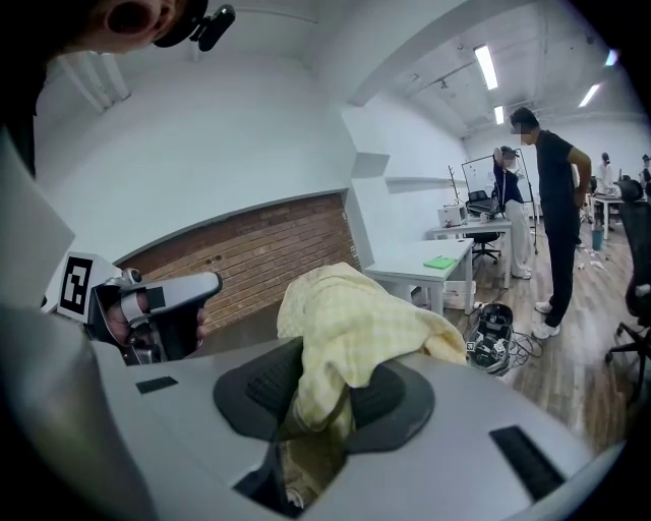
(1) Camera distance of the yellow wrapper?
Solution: This photo doesn't show any yellow wrapper.
(2) Tell me the distance from the camera to the spot at pixel (275, 211).
Solution: Roughly 104 centimetres.
(3) The bunched yellow cloth vs the spot at pixel (277, 295): is the first one farther from the camera? (Y/N)
Solution: N.
